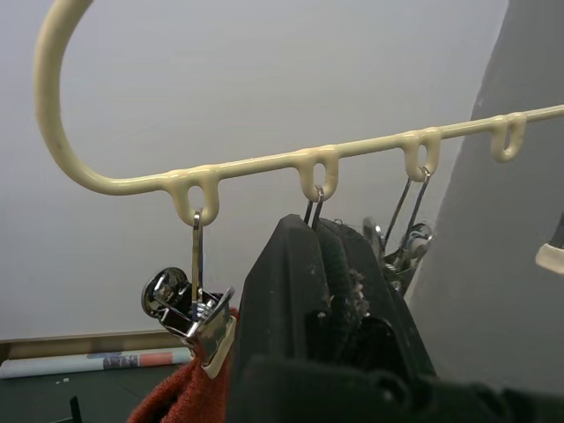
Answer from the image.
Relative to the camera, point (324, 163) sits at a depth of 11.9 cm.
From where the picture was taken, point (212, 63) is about 61.7 cm away.
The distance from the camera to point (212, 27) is 58.4 cm.
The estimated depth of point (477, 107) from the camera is 77.2 cm.
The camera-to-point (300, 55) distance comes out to 64.3 cm.
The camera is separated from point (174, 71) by 61.2 cm.
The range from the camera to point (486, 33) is 70.2 cm.
